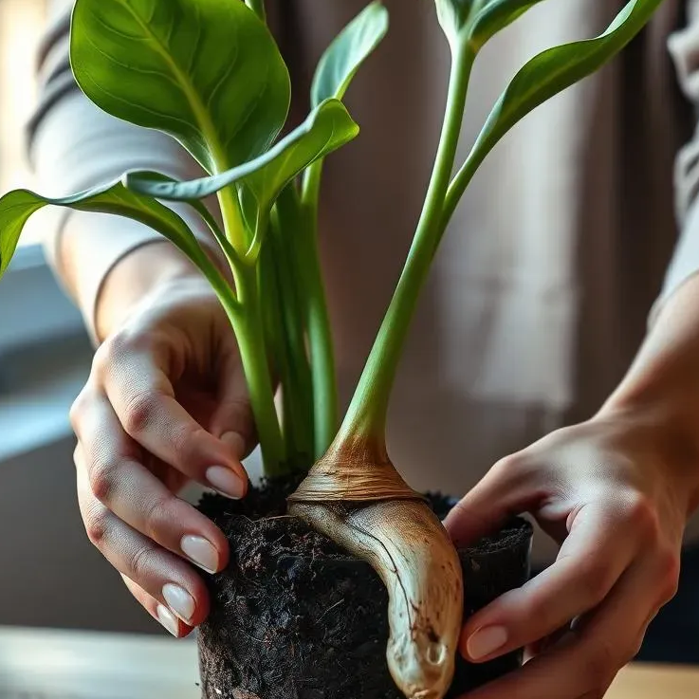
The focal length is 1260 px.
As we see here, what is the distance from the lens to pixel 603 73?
934 millimetres

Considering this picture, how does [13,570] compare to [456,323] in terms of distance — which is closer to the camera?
[456,323]

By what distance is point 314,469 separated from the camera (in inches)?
21.9

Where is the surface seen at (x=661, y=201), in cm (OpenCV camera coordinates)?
(25, -12, 102)

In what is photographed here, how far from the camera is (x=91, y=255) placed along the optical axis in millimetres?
777

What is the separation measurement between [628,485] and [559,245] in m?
0.44

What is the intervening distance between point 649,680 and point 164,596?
1.32ft

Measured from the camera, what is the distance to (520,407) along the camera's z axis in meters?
1.01

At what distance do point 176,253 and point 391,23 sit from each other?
0.34 metres

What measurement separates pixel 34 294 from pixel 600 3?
3.06 feet

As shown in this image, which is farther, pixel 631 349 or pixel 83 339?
pixel 83 339

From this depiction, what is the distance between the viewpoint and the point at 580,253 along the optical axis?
0.97 meters

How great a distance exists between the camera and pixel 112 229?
78 cm

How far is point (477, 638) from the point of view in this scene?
0.50 m

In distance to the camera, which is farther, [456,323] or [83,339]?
[83,339]

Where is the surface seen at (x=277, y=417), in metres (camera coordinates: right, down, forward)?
(-0.04, 0.03, 0.63)

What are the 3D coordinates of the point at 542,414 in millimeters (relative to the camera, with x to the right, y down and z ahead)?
(154, 52, 1001)

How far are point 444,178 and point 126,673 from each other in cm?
43

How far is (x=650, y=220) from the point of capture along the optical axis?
3.37ft

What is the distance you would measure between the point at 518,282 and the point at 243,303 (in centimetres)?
46

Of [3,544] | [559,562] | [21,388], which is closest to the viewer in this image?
[559,562]

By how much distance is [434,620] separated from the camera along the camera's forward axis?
48 cm

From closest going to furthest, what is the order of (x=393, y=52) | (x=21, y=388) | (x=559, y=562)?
(x=559, y=562), (x=393, y=52), (x=21, y=388)
